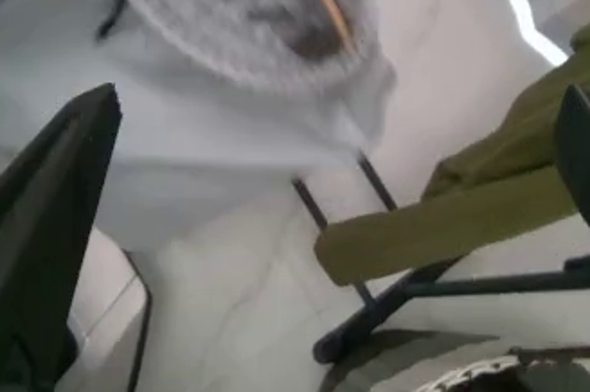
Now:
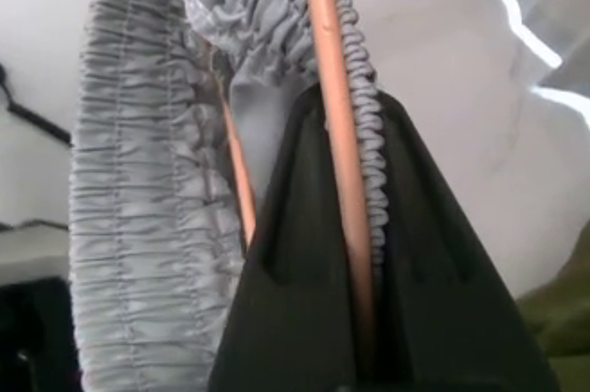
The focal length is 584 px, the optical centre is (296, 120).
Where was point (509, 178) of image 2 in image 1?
[432, 51]
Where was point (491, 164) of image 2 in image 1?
[415, 37]
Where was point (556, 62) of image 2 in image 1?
out of view
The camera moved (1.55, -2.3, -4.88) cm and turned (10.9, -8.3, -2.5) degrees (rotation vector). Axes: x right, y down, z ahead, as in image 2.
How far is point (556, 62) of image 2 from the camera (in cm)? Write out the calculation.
In image 1: out of view, so can't triangulate
Depth ≈ 147.2 cm
